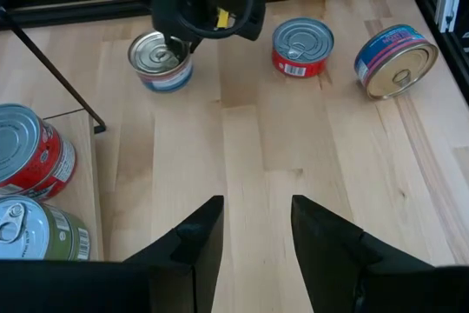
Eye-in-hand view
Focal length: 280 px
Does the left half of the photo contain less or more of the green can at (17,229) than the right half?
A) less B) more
B
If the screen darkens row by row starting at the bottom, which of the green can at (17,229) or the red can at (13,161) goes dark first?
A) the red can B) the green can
B
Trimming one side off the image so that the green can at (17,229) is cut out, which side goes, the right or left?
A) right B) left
B
